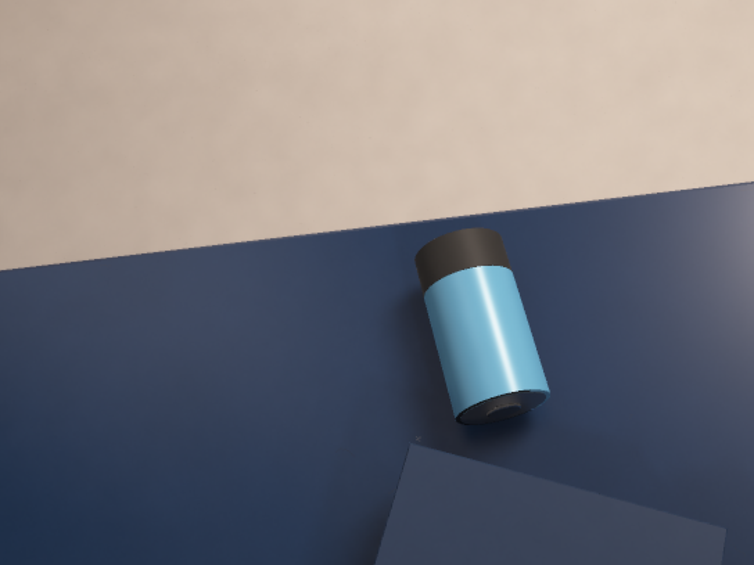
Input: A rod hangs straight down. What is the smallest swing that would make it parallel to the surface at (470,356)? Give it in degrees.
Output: 68
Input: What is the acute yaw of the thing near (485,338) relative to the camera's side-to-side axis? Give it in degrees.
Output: 78
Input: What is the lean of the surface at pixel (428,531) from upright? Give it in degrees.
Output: 90
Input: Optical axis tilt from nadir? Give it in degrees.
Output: 25
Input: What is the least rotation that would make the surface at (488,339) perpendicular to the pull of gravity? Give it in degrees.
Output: 4
